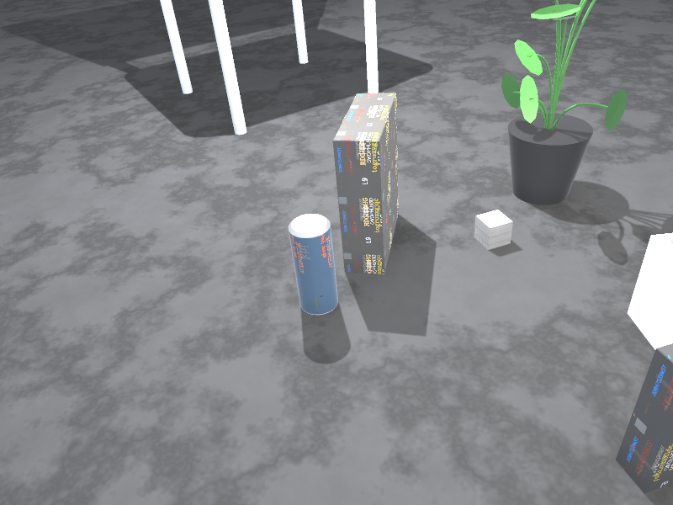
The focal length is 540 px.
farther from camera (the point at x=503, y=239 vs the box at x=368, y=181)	the point at x=503, y=239
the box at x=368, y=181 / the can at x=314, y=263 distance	131 millimetres
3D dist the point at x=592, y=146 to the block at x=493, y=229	426 millimetres
